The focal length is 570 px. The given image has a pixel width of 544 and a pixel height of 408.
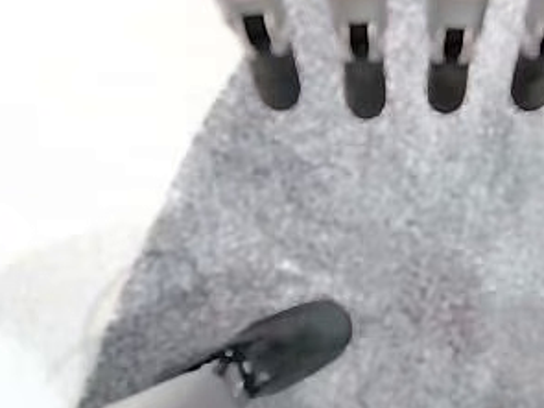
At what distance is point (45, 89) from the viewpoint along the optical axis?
649 millimetres

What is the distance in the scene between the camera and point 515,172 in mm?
609

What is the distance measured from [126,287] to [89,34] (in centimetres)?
26.9

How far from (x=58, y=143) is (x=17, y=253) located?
0.12 meters

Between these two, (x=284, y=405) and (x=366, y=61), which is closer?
(x=366, y=61)

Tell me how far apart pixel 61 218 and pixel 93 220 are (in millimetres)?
29

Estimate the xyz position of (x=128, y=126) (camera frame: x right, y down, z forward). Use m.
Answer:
(-0.141, -0.078, 0.636)

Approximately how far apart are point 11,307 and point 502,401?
1.612 feet

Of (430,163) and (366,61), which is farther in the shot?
(430,163)

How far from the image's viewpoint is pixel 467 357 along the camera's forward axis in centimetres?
56.1

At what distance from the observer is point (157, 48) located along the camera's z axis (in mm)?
655

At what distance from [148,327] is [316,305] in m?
0.16

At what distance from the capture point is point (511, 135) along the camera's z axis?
62.0cm

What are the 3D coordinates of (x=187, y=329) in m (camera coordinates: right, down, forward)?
(-0.081, 0.125, 0.587)

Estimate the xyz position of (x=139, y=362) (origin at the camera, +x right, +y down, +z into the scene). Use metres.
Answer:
(-0.124, 0.154, 0.582)

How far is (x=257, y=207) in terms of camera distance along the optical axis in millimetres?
612

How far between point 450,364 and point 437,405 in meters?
0.04

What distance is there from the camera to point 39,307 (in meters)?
0.60

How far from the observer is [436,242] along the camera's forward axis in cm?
59.2

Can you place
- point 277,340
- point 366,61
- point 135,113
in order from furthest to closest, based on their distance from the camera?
point 135,113
point 277,340
point 366,61

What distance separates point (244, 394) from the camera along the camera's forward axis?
53.4 centimetres

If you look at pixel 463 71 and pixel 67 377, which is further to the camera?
pixel 67 377

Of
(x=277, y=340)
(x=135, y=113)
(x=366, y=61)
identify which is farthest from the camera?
(x=135, y=113)
